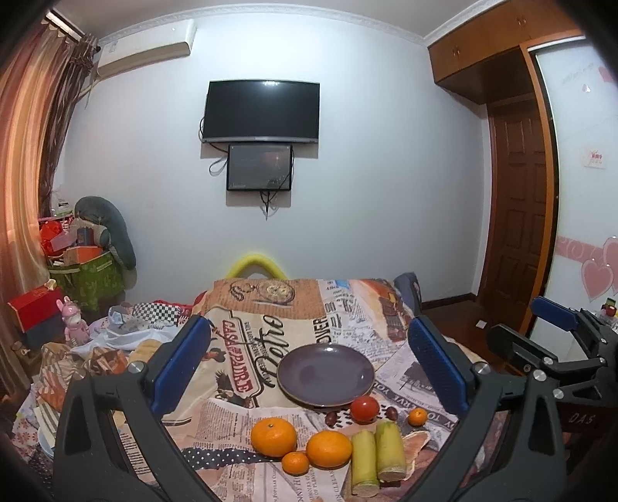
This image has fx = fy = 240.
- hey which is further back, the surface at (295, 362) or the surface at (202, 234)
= surface at (202, 234)
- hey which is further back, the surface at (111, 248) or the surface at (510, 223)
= surface at (510, 223)
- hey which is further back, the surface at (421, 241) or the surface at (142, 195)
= surface at (421, 241)
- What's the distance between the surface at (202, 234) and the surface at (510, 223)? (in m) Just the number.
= 2.49
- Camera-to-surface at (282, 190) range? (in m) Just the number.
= 1.41
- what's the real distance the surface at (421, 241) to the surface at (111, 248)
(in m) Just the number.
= 2.27
